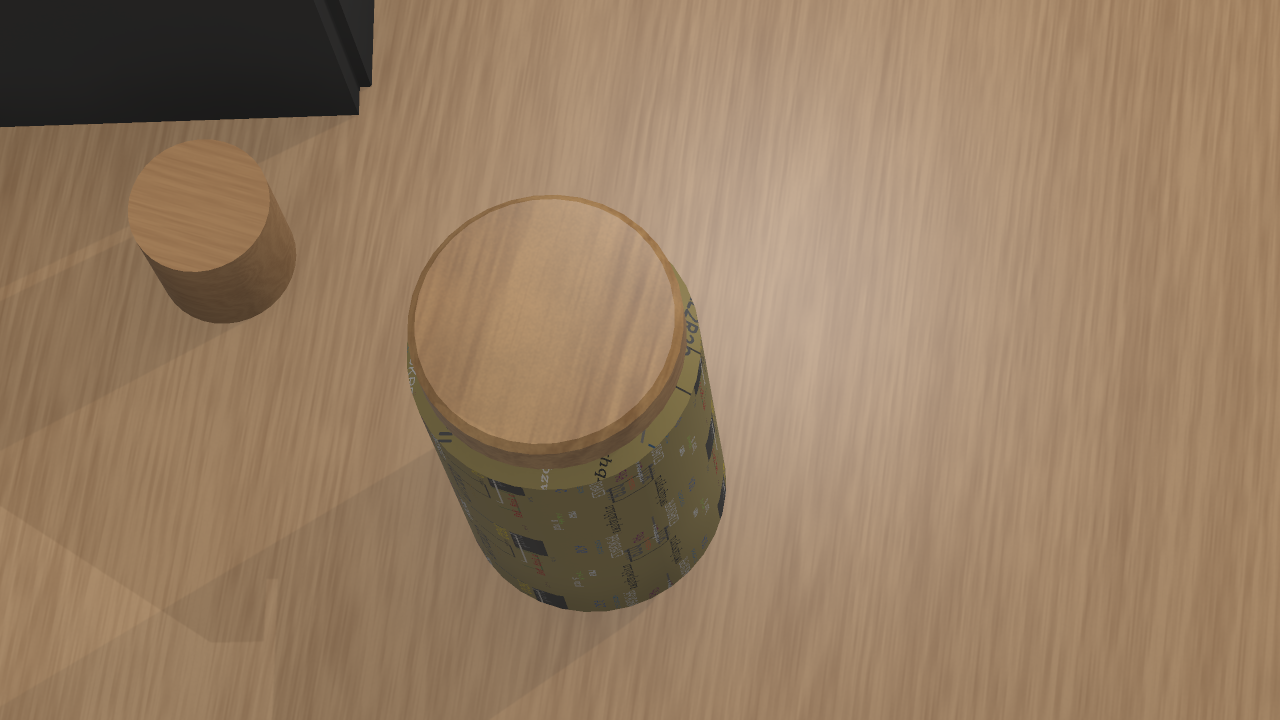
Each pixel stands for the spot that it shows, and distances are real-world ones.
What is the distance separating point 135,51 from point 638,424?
221mm

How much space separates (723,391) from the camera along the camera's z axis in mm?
897

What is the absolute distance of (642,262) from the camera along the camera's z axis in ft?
2.52

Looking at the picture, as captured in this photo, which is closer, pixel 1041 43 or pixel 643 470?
pixel 643 470

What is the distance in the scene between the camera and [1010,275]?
2.959 ft

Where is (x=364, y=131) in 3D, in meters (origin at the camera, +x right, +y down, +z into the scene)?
(-0.080, -0.067, 0.934)

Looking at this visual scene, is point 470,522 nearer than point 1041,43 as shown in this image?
Yes

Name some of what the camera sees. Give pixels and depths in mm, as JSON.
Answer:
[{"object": "cylinder", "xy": [212, 231], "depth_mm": 883}]

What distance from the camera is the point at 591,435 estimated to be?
75.3 cm

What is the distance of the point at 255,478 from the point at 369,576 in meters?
0.04

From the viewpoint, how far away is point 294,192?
36.58 inches

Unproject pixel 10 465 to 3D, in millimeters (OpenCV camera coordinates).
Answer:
(-178, 30, 907)

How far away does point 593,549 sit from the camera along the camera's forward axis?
818 millimetres

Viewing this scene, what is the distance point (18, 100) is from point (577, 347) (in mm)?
245

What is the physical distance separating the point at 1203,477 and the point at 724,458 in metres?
0.13

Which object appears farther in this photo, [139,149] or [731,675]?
[139,149]

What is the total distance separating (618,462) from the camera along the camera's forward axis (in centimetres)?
77.0

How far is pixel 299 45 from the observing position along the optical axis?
2.928ft
